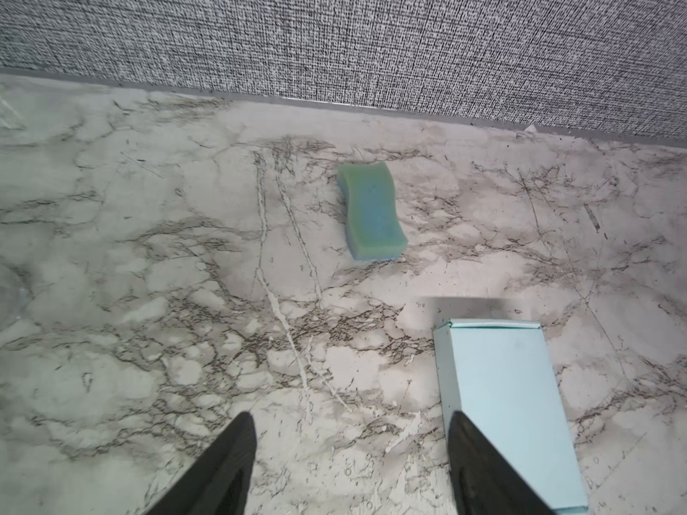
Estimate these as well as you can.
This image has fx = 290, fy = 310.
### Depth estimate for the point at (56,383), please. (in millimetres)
256 millimetres.

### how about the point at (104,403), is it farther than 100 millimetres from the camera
Yes.

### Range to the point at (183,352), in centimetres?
28 centimetres.

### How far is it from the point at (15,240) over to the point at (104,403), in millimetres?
187 millimetres.

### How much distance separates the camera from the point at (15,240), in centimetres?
30 centimetres.

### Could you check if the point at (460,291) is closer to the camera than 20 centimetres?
No.

